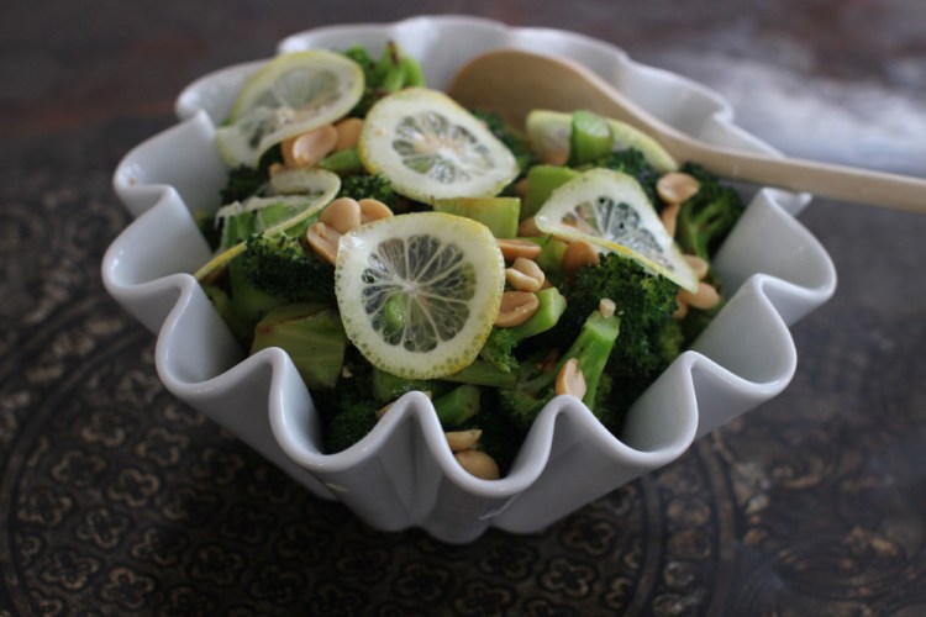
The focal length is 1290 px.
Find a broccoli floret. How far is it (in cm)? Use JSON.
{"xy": [547, 374], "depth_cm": 38.0}
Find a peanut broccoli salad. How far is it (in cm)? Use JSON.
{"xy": [456, 251], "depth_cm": 36.7}
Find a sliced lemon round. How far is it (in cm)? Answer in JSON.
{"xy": [419, 291], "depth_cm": 36.7}
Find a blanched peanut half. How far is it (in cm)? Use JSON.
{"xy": [309, 147], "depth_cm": 42.0}
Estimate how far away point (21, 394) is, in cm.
44.1
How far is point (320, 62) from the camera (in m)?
0.45
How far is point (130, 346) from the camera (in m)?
0.46
